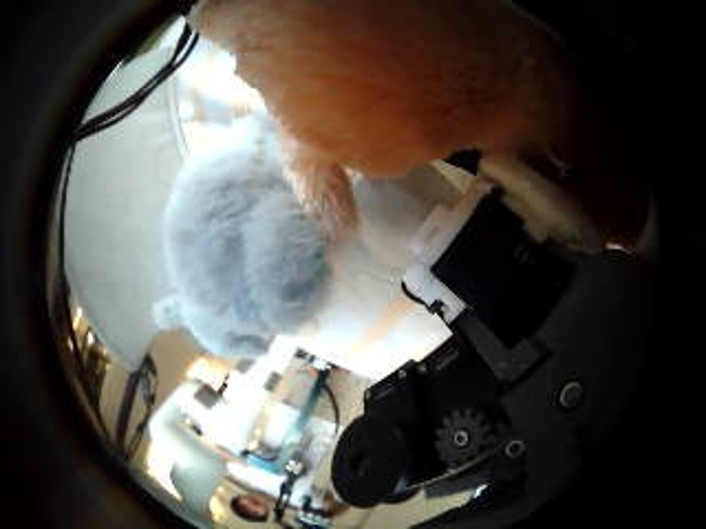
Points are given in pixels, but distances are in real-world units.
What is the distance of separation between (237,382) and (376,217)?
14.62 inches

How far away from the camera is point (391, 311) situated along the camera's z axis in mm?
127

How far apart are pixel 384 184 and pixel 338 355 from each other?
0.805 ft

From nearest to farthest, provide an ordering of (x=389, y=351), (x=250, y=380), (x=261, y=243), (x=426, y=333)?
(x=261, y=243) → (x=426, y=333) → (x=389, y=351) → (x=250, y=380)

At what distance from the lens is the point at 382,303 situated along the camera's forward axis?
123 mm

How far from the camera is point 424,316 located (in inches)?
4.62

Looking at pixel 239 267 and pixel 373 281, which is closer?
pixel 239 267

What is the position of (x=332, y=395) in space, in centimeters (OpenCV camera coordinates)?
(-9.8, 71.0, 72.6)

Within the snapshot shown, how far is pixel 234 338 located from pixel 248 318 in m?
0.068

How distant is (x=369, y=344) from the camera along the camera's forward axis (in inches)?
6.90

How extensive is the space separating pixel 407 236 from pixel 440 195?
27mm

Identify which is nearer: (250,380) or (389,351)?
(389,351)

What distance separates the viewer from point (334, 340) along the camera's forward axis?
19.8 centimetres

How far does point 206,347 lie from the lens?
0.083 m

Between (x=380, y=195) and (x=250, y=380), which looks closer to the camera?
(x=380, y=195)

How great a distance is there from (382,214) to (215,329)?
0.361 ft

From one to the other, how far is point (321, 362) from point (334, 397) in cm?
28.9

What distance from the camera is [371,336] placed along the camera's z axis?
0.160 metres

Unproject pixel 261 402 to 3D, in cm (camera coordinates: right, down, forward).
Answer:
(-17.2, 27.5, 23.5)

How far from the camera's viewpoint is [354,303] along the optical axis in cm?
13.5

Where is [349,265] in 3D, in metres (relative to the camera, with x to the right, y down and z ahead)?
(-0.001, 0.004, 0.111)

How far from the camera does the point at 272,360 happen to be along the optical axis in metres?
0.282

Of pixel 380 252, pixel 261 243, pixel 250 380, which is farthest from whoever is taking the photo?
pixel 250 380
